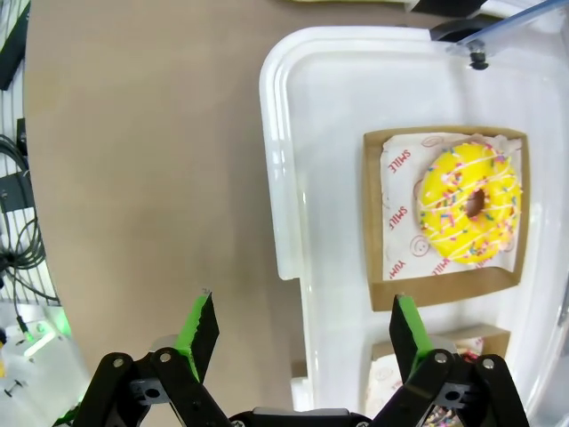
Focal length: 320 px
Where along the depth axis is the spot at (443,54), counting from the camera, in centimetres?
20.2
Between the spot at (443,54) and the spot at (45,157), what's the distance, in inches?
14.1
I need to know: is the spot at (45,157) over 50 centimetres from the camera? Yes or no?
No
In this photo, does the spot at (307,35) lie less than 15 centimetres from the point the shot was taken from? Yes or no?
No
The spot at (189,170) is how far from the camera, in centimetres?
24.5
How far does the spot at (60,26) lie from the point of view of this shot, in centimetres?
21.5
